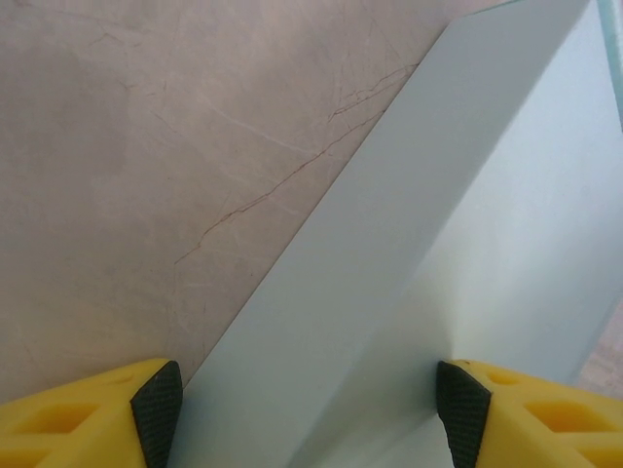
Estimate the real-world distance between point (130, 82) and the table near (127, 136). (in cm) 1.0 cm
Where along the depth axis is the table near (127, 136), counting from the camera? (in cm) 7.7 cm
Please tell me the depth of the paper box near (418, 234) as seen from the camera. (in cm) 7.9 cm
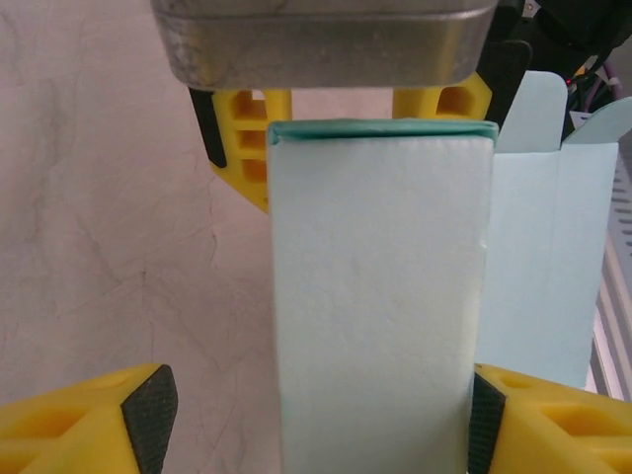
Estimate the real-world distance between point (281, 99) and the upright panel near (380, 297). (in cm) 6.6 cm
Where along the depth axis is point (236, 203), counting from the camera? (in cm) 30.0 cm
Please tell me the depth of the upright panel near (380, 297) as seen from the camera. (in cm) 7.2 cm
